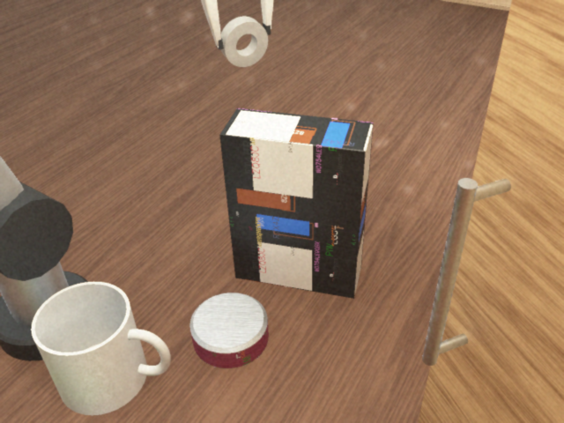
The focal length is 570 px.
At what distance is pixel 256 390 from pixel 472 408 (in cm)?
22.9

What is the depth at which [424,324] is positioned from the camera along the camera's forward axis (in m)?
0.654

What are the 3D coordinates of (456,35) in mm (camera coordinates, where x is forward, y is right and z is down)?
(1307, 400, -402)

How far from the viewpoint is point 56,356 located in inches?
20.39

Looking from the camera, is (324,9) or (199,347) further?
(324,9)

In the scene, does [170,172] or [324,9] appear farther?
[324,9]

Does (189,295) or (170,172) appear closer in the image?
(189,295)

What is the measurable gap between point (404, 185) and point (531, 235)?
534 mm

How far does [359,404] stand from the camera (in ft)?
1.894

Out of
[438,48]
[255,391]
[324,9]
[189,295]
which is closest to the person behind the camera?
[255,391]

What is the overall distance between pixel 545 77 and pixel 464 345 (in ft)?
0.734

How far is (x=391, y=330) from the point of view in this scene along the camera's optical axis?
65.0 centimetres

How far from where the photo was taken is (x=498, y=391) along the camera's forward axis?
1.346 ft

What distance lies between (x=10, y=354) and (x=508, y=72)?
577mm

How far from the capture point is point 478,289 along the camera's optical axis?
399mm

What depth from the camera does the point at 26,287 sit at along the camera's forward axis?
0.589 meters

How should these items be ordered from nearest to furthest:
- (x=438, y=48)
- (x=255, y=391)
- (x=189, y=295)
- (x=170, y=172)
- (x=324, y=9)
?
(x=255, y=391) → (x=189, y=295) → (x=170, y=172) → (x=438, y=48) → (x=324, y=9)

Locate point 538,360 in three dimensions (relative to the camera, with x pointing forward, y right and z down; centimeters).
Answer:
(35.9, 16.1, 9.4)

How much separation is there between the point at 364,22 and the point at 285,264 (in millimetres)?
898

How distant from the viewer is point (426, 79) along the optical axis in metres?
1.137

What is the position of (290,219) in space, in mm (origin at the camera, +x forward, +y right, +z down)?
(636, 9, 9)

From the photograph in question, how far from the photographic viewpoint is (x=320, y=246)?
649mm

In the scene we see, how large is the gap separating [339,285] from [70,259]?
0.358m
